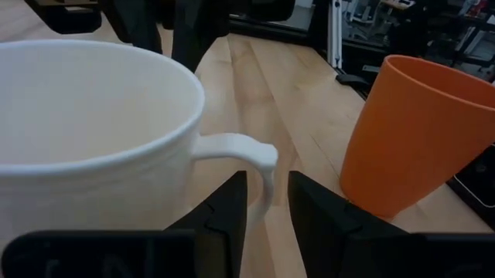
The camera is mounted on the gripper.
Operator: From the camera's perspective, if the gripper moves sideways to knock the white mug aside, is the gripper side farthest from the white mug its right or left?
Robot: right
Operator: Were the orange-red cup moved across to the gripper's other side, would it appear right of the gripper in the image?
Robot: no
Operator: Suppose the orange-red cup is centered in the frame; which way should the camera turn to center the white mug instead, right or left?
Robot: left
